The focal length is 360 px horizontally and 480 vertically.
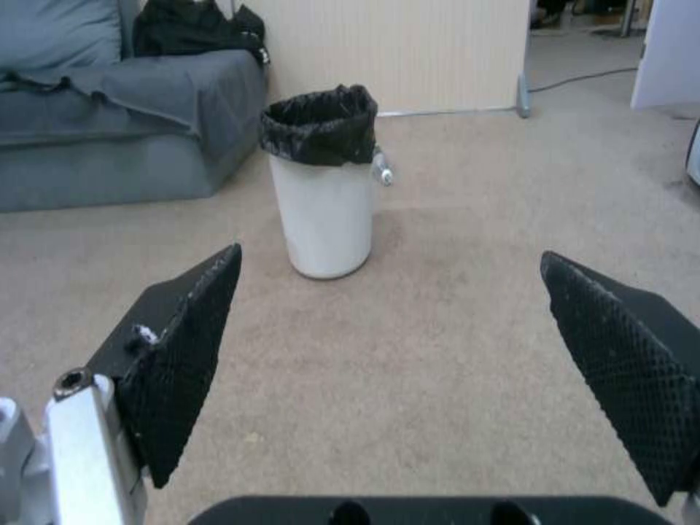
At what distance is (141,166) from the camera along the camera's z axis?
113.2cm

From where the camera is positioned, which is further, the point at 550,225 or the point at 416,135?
the point at 416,135

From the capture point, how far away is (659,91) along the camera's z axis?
57.67 inches

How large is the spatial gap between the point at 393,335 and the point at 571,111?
4.452 ft

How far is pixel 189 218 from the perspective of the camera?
3.471ft

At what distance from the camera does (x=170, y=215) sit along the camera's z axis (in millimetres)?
1088

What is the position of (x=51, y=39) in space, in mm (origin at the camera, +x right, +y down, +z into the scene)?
(-1131, -658, 1350)

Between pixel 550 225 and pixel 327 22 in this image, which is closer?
pixel 550 225

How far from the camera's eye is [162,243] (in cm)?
96.5

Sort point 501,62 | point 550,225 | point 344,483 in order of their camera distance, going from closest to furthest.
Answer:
point 344,483, point 550,225, point 501,62

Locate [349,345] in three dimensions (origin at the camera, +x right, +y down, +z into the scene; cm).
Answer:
(0.1, 10.0, 62.2)

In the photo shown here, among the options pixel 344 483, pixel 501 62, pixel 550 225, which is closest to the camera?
pixel 344 483

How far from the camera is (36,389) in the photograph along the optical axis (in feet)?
2.007

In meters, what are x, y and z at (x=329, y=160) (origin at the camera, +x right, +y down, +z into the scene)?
(-0.035, -0.148, 0.656)

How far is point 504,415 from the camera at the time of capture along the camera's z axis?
0.496 metres

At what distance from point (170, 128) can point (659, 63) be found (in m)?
1.843

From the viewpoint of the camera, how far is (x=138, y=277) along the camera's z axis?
85.1 cm

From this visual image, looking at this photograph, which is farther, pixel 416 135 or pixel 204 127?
pixel 416 135

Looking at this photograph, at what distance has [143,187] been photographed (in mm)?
1162

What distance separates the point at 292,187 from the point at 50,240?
0.822m

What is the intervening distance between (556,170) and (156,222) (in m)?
1.209

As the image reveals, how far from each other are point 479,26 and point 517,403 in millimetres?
1411

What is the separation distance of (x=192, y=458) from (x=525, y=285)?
622 millimetres
